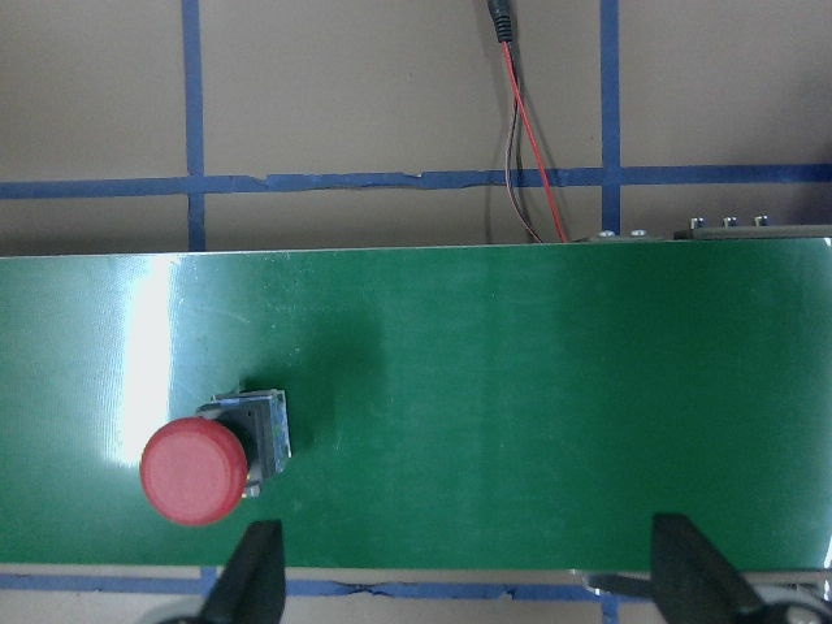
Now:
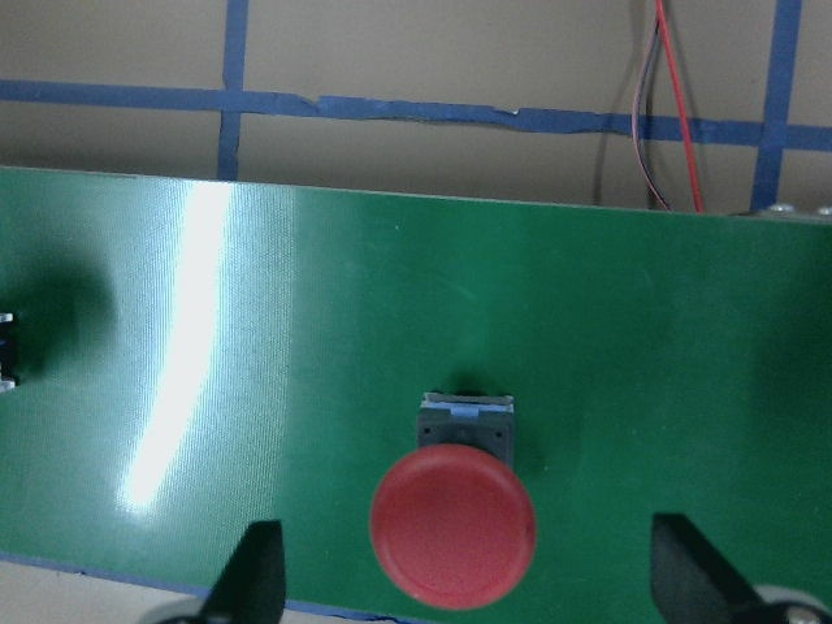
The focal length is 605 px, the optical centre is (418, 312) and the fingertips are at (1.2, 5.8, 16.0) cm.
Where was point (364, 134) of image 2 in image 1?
[305, 202]
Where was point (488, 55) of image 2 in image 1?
[394, 133]
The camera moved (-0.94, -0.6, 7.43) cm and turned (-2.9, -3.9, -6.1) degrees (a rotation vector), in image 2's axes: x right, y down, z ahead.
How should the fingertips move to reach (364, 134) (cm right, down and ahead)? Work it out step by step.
In image 1: (305, 202)
Lens distortion: small
Corrected for the turn = (305, 202) rotated by (2.9, 3.9, 6.1) degrees = (360, 162)
Disparity in y = 162 - 134 = 28 px
Pixels from centre = 162 - 312 = -150 px
Depth = (focal length * move down - pixels from centre * move ahead) / disparity = (605 * (-0.6) - (-150) * 7.43) / 28 = (-363 - (-1114.5)) / 28 = 751.5 / 28 = 26.8 cm
Right of the camera = (x - centre x) * depth / focal length = (364 - 418) * 26.8 / 605 = -2.4 cm
Down from the camera = (y - centre y) * depth / focal length = (134 - 312) * 26.8 / 605 = -7.9 cm
From the fingertips = (right, down, depth) - fingertips = (-2.4, -7.9, 26.8) - (1.2, 5.8, 16.0) = (-3.6, -13.7, 10.8) cm
Between the fingers? no
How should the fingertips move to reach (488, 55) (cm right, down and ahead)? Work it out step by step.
In image 1: (394, 133)
Lens distortion: small
Corrected for the turn = (394, 133) rotated by (2.9, 3.9, 6.1) degrees = (456, 100)
Disparity in y = 100 - 55 = 45 px
Pixels from centre = 100 - 312 = -212 px
Depth = (focal length * move down - pixels from centre * move ahead) / disparity = (605 * (-0.6) - (-212) * 7.43) / 45 = (-363 - (-1575.16)) / 45 = 1212.16 / 45 = 26.9 cm
Right of the camera = (x - centre x) * depth / focal length = (488 - 418) * 26.9 / 605 = 3.1 cm
Down from the camera = (y - centre y) * depth / focal length = (55 - 312) * 26.9 / 605 = -11.4 cm
From the fingertips = (right, down, depth) - fingertips = (3.1, -11.4, 26.9) - (1.2, 5.8, 16.0) = (1.9, -17.2, 10.9) cm
Between the fingers? no
